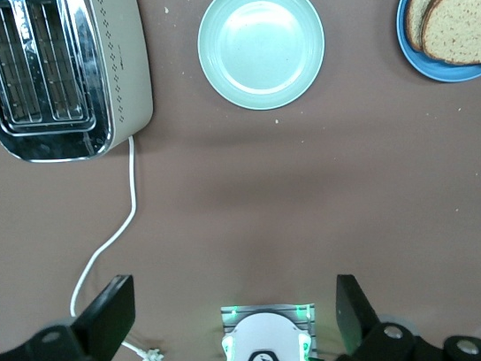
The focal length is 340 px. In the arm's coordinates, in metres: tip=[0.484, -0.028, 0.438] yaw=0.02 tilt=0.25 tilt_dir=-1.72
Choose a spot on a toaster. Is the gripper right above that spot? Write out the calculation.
Toaster: at (62, 68)
Where the gripper would land: (262, 105)
Error right in the image: about -0.251 m
Error up in the image: about 0.076 m
Image right, in the arm's axes = (cos(yaw), sin(yaw)) = (cos(0.02), sin(0.02)) = (1.000, 0.020)
Image up, in the arm's axes = (-sin(yaw), cos(yaw)) = (-0.020, 1.000)
Move = error right * image right + error up * image up = -0.251 * (1.000, 0.020) + 0.076 * (-0.020, 1.000) = (-0.253, 0.071) m
Target = tip + move = (0.484, -0.028) + (-0.253, 0.071) = (0.231, 0.043) m
Distance to move = sqrt((-0.253)^2 + 0.071^2) = 0.263 m
Lined up (within 0.02 m)? 0.263 >= 0.02, so no
